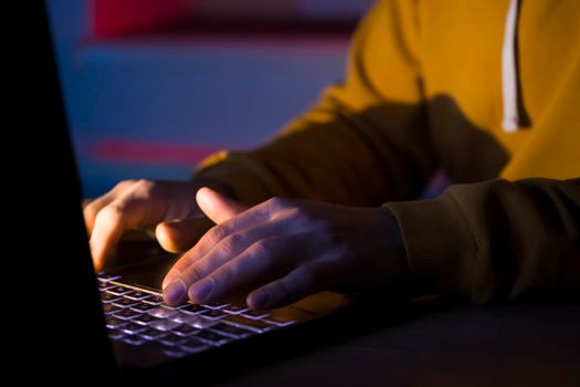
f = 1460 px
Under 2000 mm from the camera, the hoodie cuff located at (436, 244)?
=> Yes
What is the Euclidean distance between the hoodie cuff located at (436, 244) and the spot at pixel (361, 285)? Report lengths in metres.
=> Looks like 0.067 m.
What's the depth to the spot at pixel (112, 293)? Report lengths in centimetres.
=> Maybe 107.8 cm.
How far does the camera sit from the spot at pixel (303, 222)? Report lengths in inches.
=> 43.0 in.
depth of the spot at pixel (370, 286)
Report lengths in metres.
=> It's 1.079 m away.
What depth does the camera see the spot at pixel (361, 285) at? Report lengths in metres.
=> I'd estimate 1.075 m.
